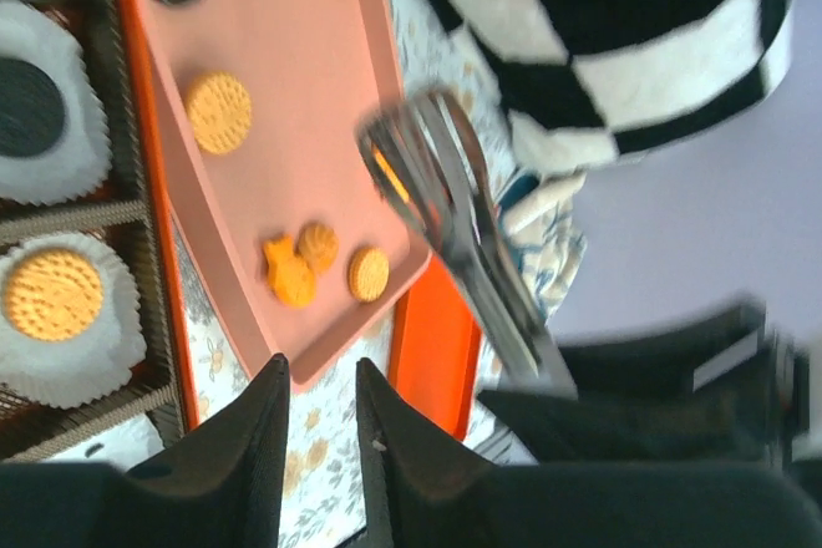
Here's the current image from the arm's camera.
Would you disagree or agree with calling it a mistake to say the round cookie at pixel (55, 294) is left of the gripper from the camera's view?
Disagree
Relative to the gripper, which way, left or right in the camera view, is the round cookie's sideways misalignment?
Left
